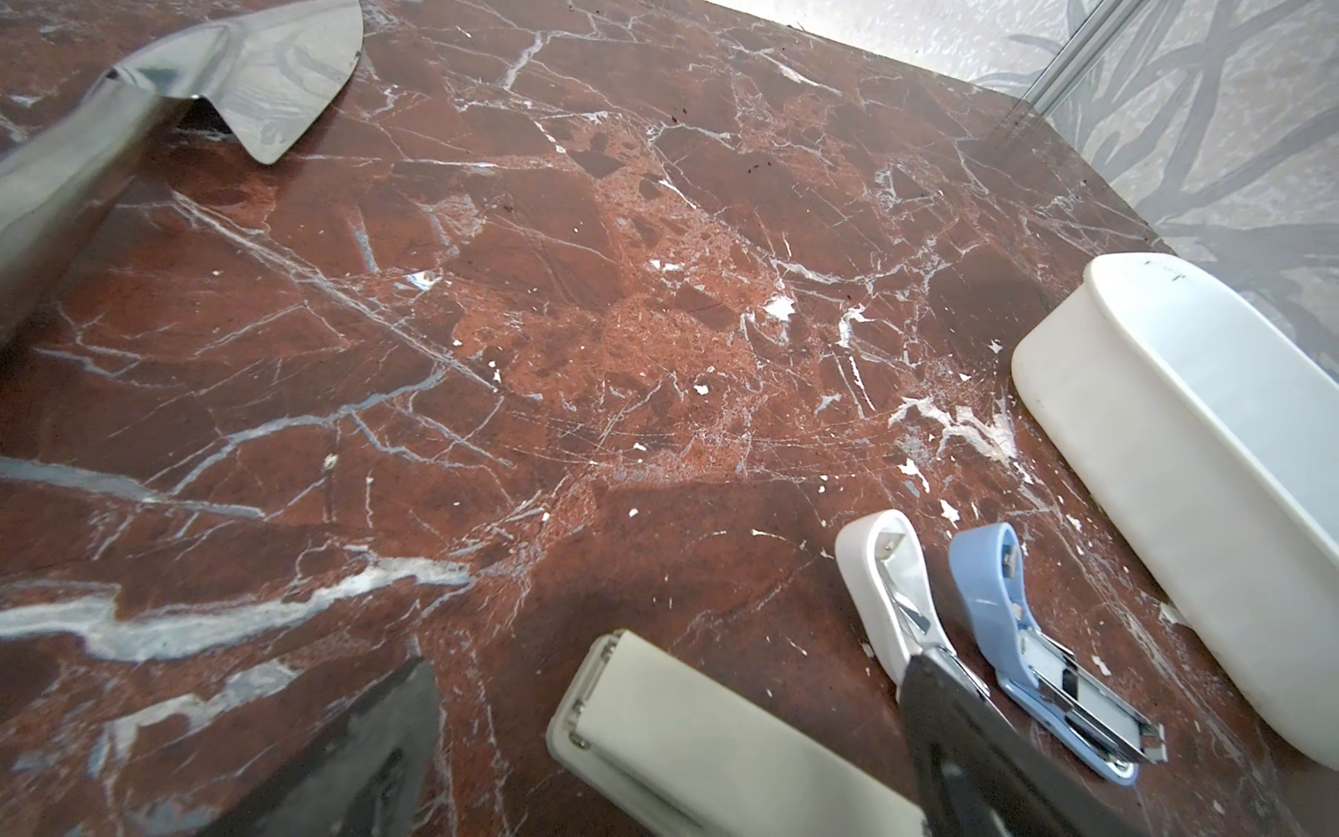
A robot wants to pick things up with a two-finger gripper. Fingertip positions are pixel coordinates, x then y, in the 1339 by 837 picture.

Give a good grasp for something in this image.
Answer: [[824, 499], [918, 709]]

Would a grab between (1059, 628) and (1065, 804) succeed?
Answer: Yes

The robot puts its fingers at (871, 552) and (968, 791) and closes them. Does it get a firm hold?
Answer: No

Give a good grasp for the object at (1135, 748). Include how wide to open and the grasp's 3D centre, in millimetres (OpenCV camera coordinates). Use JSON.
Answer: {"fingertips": [[1006, 755], [1036, 600]], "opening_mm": 65, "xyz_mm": [136, 90, 179]}

